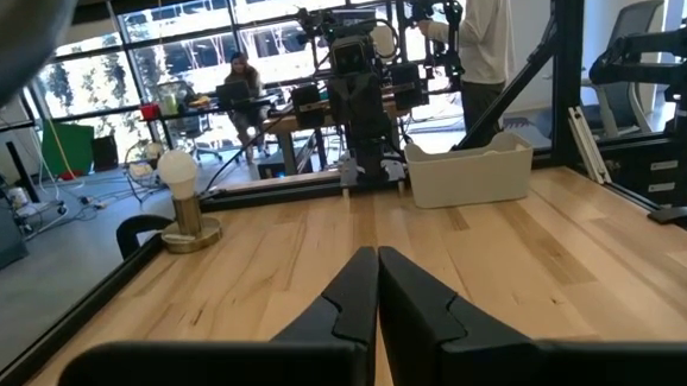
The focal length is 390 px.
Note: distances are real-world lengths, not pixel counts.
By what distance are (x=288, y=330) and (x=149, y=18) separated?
16.591ft

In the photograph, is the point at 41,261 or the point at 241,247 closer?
the point at 241,247

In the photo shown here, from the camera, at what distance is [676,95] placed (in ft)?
2.301

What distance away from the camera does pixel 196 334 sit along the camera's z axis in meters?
0.407

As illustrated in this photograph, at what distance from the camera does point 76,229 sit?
360.5 cm

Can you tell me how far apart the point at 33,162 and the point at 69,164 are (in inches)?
14.16

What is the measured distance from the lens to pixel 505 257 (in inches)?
18.07

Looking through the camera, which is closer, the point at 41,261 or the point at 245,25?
the point at 41,261

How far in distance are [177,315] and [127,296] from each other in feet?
0.356

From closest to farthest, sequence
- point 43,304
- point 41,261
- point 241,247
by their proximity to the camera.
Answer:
point 241,247 → point 43,304 → point 41,261

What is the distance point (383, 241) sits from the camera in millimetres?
545

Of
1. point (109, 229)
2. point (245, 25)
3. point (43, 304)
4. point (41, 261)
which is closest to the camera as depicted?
point (43, 304)

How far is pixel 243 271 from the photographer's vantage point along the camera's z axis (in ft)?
1.727

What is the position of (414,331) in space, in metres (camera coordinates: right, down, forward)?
(0.013, 0.025, 0.070)

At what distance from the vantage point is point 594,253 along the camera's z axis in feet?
1.428

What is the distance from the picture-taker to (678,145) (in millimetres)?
697

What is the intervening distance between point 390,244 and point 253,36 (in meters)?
4.208

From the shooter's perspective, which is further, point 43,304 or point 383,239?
point 43,304

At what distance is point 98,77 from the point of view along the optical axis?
4373mm

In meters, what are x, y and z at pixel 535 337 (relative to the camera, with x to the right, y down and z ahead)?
(0.166, 0.125, 0.329)

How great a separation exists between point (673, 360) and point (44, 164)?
18.127 feet

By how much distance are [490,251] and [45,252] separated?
3791 millimetres

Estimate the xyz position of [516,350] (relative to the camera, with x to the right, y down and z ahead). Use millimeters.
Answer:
(17, 15, 37)
